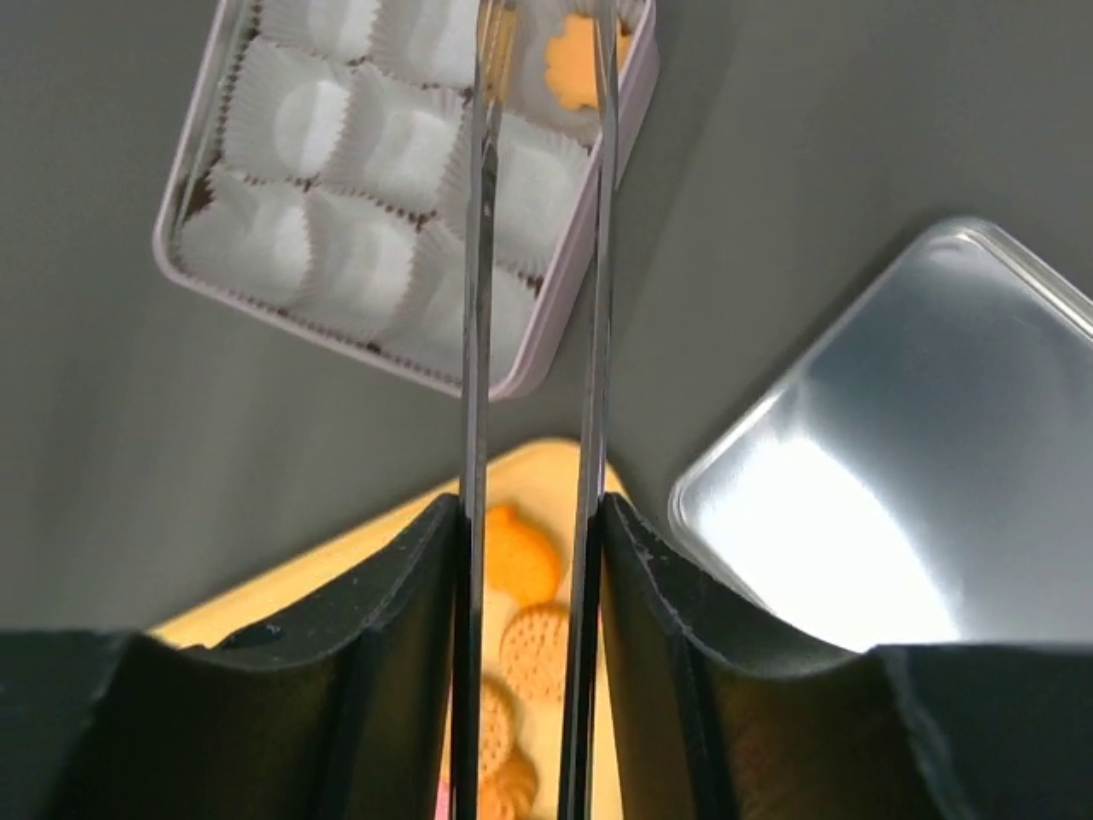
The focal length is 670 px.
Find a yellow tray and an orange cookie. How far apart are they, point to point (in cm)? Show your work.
Yellow tray: at (533, 479), depth ~ 32.7 cm
Orange cookie: at (537, 632), depth ~ 32.0 cm
Offset across the image ~ 7.3 cm
Depth offset = 32.7 - 32.0 = 0.7 cm
Total distance = sqrt(offset across the image**2 + depth offset**2) = sqrt(7.3**2 + 0.7**2) = 7.3 cm
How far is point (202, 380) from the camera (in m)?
0.363
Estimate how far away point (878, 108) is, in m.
0.290
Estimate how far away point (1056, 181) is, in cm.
27.8
